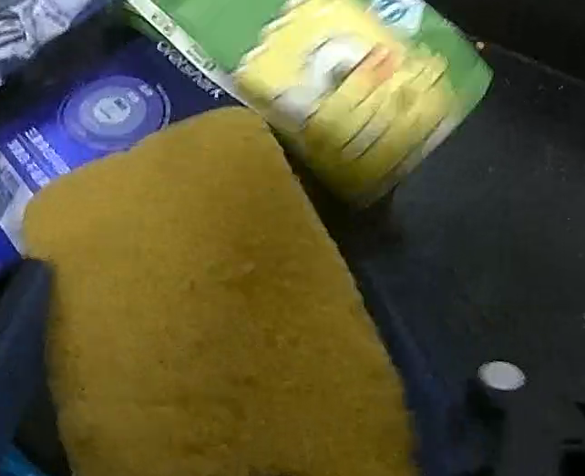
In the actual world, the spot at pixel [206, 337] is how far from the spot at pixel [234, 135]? 1.7in
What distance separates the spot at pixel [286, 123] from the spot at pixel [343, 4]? 1.4in
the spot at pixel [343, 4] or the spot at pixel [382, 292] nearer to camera the spot at pixel [382, 292]
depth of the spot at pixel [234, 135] 4.6in
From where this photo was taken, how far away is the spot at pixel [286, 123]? 5.6in
